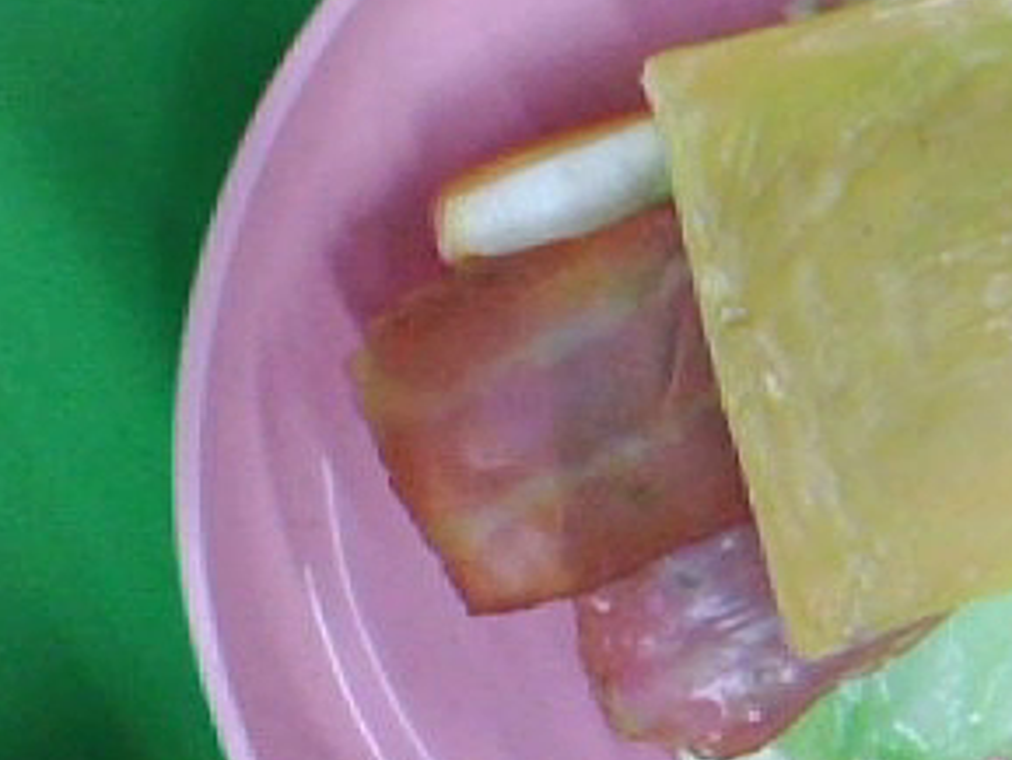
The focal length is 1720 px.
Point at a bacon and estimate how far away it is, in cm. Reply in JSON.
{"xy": [691, 663], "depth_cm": 23.4}
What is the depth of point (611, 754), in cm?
25.7
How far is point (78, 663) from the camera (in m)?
0.253
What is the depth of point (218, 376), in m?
0.227
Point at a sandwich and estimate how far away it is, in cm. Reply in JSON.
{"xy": [940, 390], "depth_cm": 22.1}
